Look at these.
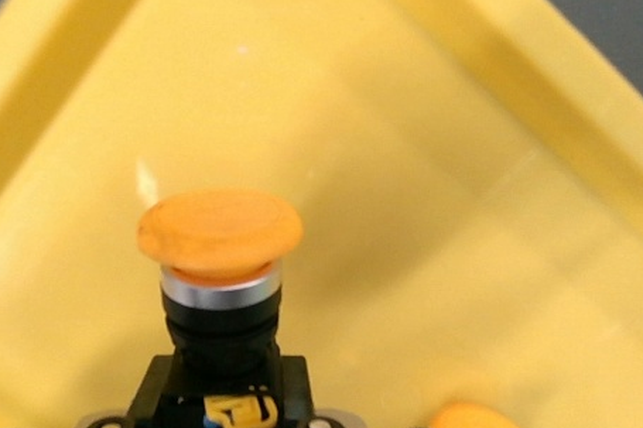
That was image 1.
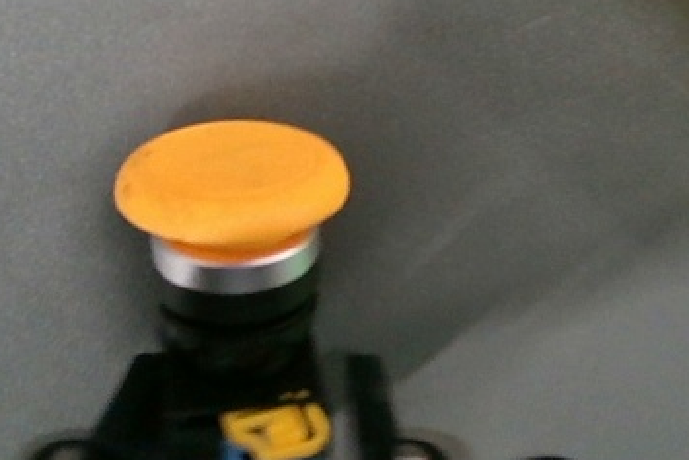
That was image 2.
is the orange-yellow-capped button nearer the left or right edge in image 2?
Left
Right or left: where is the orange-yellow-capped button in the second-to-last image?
Left
